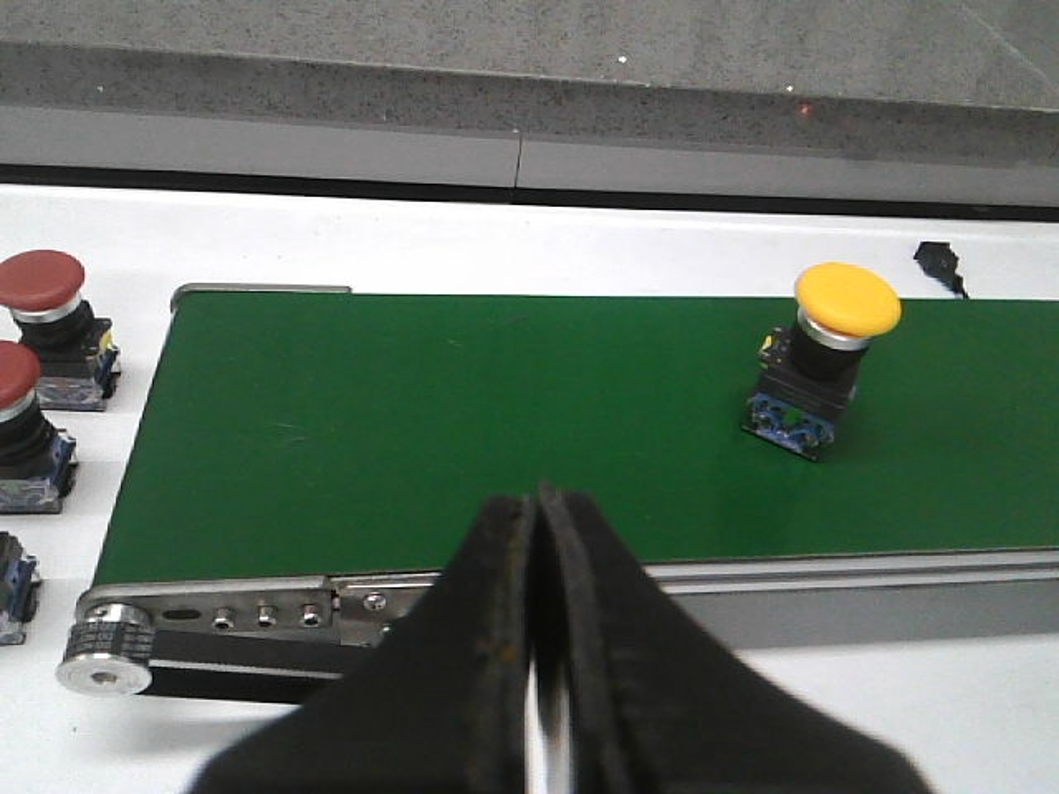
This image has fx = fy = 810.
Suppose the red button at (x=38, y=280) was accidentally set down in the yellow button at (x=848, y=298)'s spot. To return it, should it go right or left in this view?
Left.
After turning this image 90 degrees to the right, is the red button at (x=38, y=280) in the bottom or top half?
Top.
